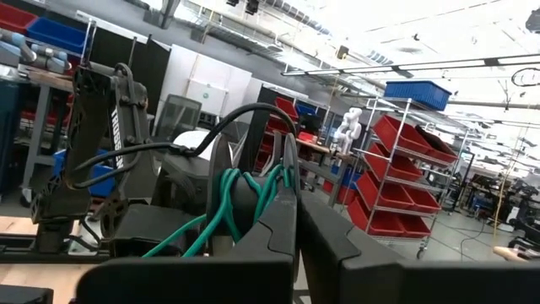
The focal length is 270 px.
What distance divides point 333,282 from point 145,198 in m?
0.307

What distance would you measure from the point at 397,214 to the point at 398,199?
0.242m

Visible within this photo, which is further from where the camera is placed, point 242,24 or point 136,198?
point 242,24

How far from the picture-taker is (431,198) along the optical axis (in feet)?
10.925

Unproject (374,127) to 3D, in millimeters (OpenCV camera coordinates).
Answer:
(1176, -301, 3107)

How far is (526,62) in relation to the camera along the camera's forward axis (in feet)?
8.993

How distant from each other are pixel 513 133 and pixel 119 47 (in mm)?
6189

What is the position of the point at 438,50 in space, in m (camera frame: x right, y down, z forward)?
(2.605, -1.609, 4.208)

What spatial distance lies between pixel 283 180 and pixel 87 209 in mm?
583

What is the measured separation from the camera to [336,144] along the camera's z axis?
11.454 ft

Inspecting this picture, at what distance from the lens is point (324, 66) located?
540.3 cm

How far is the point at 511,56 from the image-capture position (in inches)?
108.29

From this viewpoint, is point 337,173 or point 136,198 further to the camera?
point 337,173

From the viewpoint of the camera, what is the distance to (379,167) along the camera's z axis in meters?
2.885

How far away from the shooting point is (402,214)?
3.236 metres

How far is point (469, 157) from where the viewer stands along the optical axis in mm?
4975

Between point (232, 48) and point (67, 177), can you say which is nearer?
point (67, 177)

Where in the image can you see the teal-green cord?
(229, 203)
